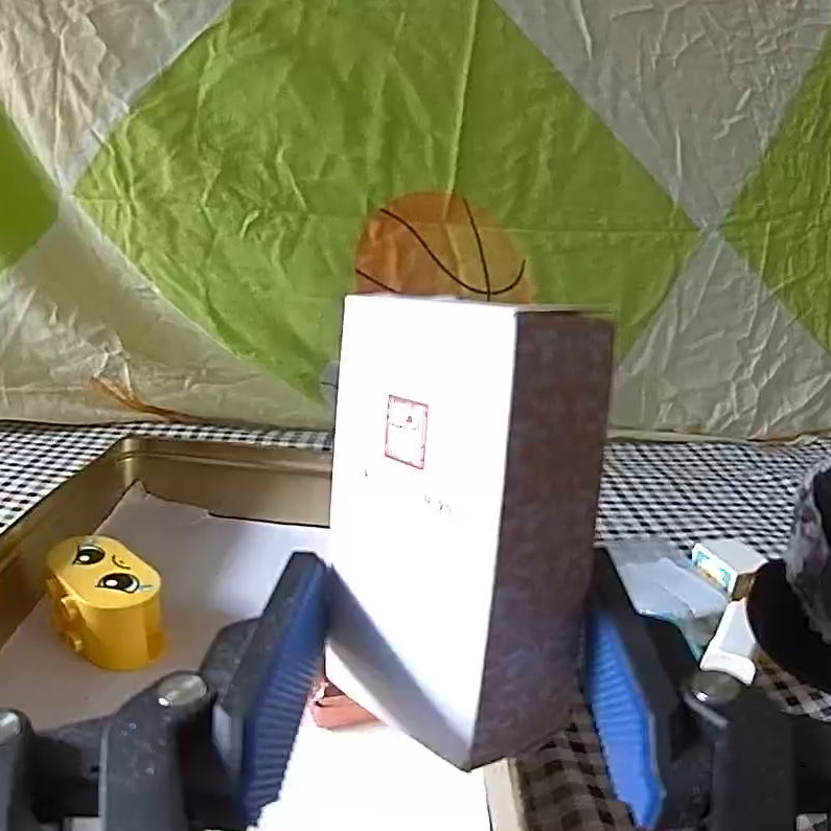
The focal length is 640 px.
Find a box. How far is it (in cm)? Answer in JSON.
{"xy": [468, 441], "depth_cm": 8.8}
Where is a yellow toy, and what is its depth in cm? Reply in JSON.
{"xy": [102, 593], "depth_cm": 21.3}
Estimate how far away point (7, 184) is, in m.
0.41
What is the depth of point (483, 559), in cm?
8.8
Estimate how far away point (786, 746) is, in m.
0.06
